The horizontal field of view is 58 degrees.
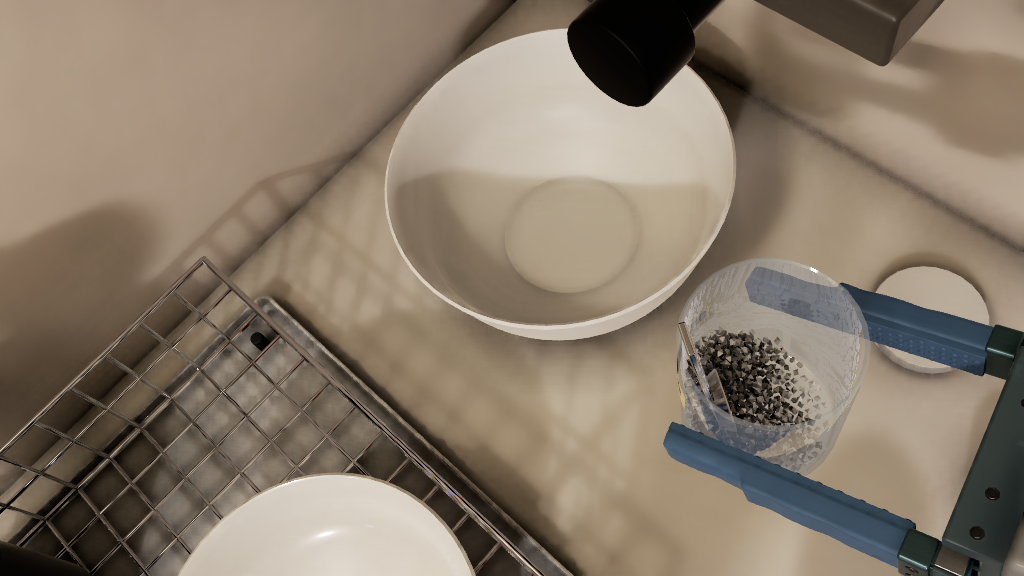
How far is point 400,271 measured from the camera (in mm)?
732

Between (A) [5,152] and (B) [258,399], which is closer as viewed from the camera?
(A) [5,152]

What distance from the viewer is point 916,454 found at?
605 millimetres

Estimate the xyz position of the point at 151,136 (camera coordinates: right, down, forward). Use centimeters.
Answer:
(-24.1, -10.1, 61.8)

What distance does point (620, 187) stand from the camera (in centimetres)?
72.0

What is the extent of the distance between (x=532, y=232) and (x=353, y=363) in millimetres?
170

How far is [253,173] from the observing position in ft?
2.332

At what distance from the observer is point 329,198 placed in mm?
774

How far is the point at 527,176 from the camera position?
73.5cm

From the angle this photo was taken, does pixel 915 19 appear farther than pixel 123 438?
No

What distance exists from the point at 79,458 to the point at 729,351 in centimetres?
52.9

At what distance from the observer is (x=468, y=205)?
0.719m

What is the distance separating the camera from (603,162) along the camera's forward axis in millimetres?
726

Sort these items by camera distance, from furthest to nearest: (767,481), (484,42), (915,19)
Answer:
(484,42) > (767,481) > (915,19)

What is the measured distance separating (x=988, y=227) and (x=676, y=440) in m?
0.403

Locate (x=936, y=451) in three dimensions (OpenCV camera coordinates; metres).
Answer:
(0.277, 0.107, 0.604)

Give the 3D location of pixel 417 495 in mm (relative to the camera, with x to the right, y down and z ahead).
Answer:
(-66, 145, 648)

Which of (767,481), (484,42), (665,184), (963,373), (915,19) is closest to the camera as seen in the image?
(915,19)

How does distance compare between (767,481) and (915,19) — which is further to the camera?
(767,481)

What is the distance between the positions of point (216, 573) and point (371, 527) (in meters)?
0.099

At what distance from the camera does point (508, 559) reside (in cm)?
61.8

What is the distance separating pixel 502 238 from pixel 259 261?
8.03 inches

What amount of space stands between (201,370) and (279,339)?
0.203 ft
